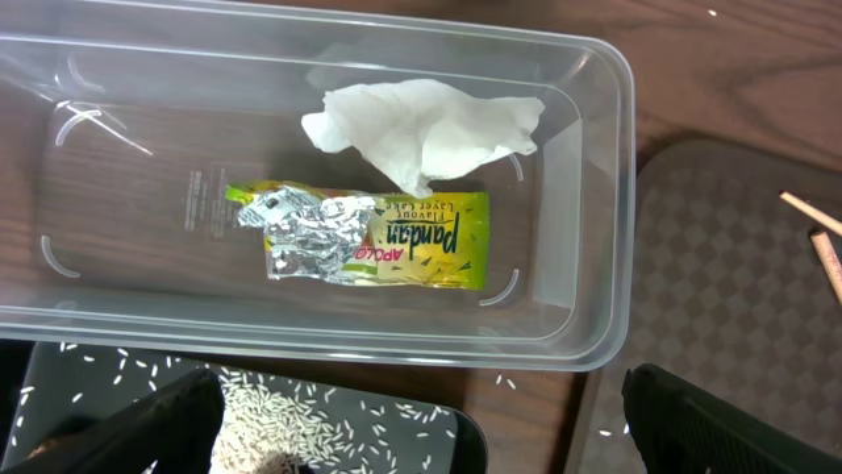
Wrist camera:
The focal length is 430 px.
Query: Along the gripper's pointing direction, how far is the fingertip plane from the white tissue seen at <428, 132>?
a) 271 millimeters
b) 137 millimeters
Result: b
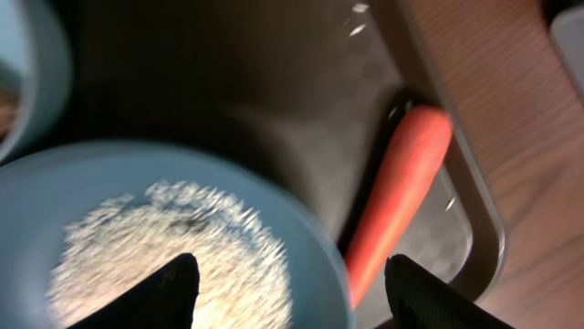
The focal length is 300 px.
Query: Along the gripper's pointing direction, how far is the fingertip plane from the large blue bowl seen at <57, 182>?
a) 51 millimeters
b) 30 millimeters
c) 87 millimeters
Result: a
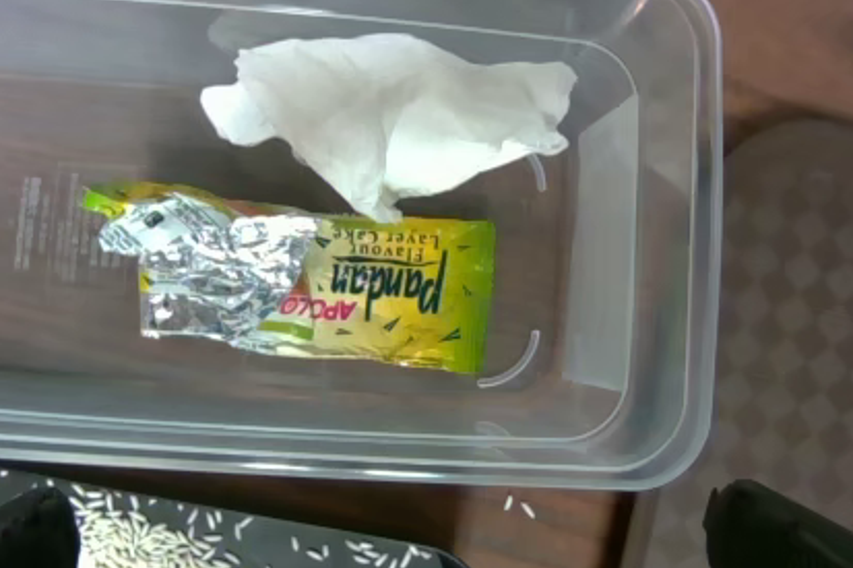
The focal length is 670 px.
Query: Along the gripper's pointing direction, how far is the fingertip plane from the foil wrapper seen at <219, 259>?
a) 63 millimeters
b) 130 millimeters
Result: b
